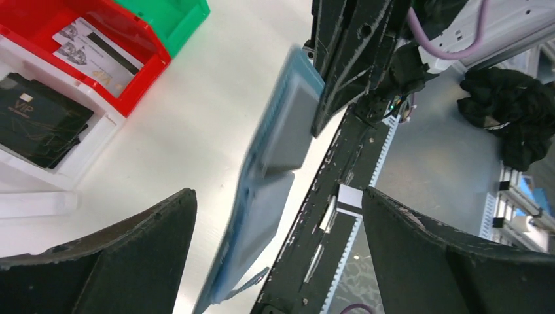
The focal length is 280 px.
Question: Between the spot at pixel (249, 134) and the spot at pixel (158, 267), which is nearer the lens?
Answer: the spot at pixel (158, 267)

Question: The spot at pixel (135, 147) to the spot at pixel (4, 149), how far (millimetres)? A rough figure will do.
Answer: roughly 147 millimeters

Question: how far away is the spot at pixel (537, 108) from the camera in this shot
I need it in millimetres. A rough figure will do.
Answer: roughly 751 millimeters

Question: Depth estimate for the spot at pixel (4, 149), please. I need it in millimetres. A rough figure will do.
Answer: roughly 352 millimeters

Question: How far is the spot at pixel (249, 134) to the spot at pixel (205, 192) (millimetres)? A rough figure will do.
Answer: roughly 127 millimeters

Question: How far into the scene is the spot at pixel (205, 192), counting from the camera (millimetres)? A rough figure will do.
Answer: roughly 456 millimeters

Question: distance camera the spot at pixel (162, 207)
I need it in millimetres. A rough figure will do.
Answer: roughly 113 millimeters

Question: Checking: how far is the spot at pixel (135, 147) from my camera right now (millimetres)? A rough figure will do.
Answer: roughly 427 millimeters

